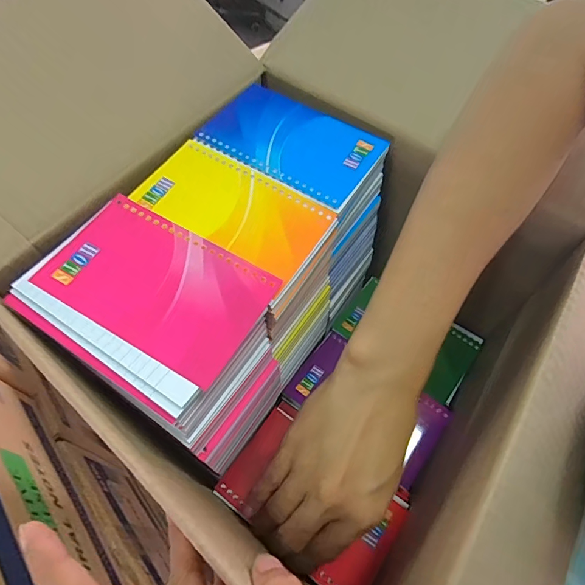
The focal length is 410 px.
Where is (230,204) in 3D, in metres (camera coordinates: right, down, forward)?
(-0.042, -0.059, 0.279)

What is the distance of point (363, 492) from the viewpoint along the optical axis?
0.232m

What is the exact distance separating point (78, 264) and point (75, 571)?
162 mm

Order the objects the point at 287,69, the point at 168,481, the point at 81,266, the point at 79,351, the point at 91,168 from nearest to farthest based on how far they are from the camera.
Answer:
the point at 168,481 < the point at 79,351 < the point at 81,266 < the point at 91,168 < the point at 287,69

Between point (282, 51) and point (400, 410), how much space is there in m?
0.418

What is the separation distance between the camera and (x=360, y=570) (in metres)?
0.295

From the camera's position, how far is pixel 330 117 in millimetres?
328

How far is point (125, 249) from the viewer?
25.8cm

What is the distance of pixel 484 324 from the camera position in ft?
1.329

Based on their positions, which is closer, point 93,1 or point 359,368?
point 359,368

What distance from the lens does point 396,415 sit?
23.5 cm

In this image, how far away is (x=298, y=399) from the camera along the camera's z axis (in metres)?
0.369

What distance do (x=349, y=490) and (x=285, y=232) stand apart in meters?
0.161

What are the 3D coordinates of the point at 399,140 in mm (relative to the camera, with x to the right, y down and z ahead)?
(84, -119, 323)

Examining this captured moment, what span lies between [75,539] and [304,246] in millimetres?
399

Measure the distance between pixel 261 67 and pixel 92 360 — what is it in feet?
0.917

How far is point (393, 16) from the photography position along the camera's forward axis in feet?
1.273

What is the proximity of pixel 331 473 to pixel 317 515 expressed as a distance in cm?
2.6

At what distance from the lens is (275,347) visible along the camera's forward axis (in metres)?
0.283

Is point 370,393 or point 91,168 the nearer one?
point 370,393

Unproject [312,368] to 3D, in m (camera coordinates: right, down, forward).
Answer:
(0.019, 0.071, 0.383)

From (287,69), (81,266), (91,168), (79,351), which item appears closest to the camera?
(79,351)

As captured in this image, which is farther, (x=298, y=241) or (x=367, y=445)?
(x=298, y=241)
